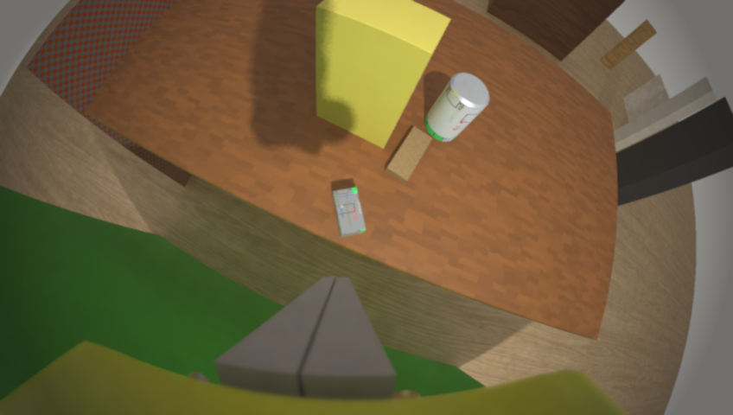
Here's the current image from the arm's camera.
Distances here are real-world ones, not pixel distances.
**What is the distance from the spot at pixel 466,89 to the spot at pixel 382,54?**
0.159m.

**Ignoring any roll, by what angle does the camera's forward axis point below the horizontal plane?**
75°.

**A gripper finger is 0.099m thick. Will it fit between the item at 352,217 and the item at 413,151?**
No.

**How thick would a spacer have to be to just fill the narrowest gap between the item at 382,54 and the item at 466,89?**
0.044m.

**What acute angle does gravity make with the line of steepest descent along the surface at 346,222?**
90°.

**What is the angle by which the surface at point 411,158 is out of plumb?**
90°.

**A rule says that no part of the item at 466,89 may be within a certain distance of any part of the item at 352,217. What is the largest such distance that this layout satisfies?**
0.174m.

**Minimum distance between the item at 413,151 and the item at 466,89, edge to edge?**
0.011m.

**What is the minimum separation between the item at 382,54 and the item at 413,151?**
0.022m.

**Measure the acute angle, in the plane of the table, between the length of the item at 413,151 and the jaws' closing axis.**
58°.

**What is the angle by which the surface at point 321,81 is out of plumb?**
0°.

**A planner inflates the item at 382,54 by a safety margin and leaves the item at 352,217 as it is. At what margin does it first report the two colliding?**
0.092m.

